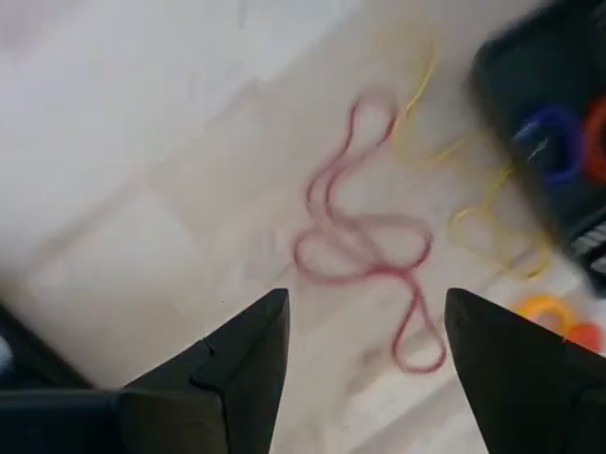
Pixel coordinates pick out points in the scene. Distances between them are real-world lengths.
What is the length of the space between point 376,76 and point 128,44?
14.0 cm

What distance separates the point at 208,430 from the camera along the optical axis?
5.5cm

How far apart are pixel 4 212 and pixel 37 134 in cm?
5.2

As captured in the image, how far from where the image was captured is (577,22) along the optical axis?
0.229 m

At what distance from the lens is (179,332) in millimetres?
273

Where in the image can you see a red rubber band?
(357, 246)

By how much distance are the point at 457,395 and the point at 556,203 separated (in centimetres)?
15.1

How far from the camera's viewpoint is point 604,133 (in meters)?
0.241

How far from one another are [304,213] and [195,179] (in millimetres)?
69

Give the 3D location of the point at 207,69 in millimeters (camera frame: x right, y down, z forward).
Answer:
(-53, -89, 235)

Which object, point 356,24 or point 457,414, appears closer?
point 356,24

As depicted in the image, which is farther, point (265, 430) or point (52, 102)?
point (52, 102)

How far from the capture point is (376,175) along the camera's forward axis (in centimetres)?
25.0

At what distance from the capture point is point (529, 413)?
0.067 meters

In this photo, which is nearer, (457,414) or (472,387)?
(472,387)

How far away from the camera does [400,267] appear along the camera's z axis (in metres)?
0.265

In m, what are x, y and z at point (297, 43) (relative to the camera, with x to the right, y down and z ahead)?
(-0.003, -0.104, 0.232)

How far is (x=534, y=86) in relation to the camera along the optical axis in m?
0.237
